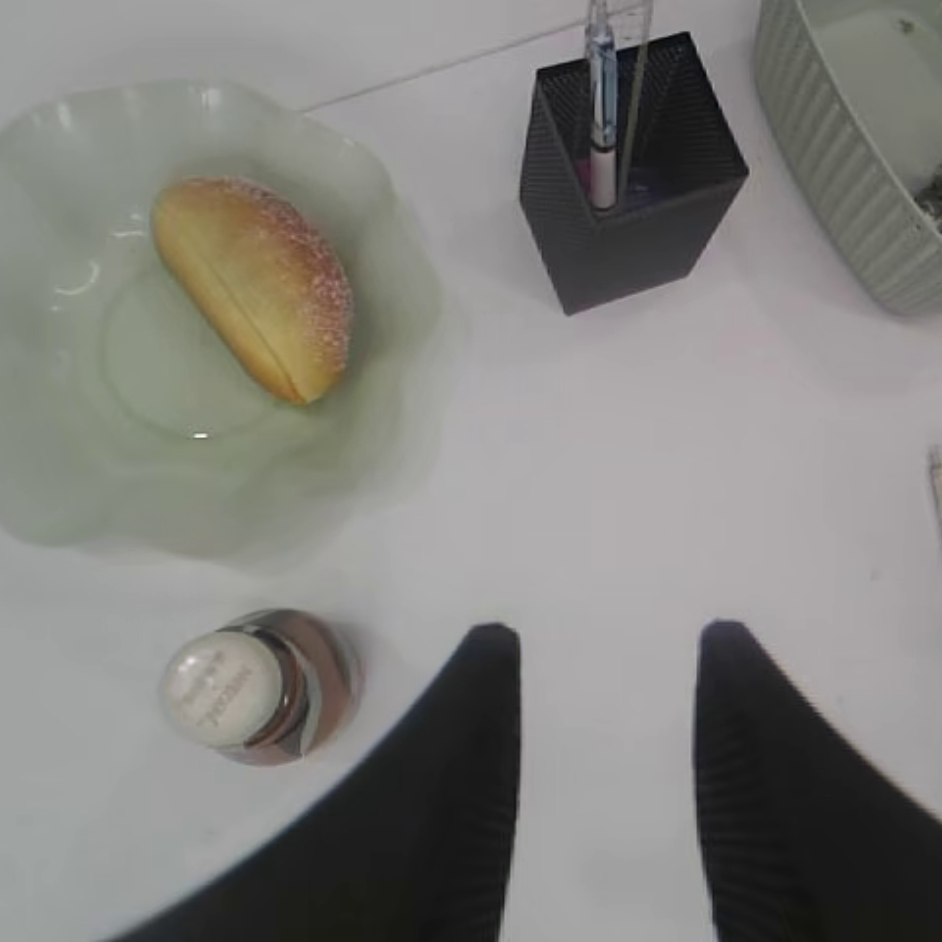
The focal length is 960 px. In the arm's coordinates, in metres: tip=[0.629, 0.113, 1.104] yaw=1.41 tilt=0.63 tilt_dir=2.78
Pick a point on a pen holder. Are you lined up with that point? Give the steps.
Pen holder: pixel (636, 246)
Where the gripper would land, going straight down: (491, 682)
Gap right in the image ≈ 0.054 m
Gap up in the image ≈ 0.190 m
Image right, in the arm's axes = (cos(yaw), sin(yaw)) = (cos(1.41), sin(1.41)) = (0.160, 0.987)
Image up, in the arm's axes = (-sin(yaw), cos(yaw)) = (-0.987, 0.160)
Move = gap right * image right + gap up * image up = 0.054 * (0.160, 0.987) + 0.190 * (-0.987, 0.160) = (-0.179, 0.084) m
Goal = tip + move = (0.629, 0.113) + (-0.179, 0.084) = (0.450, 0.197) m
Distance to move = sqrt((-0.179)^2 + 0.084^2) = 0.198 m
Lined up (within 0.02 m)? 0.198 >= 0.02, so no
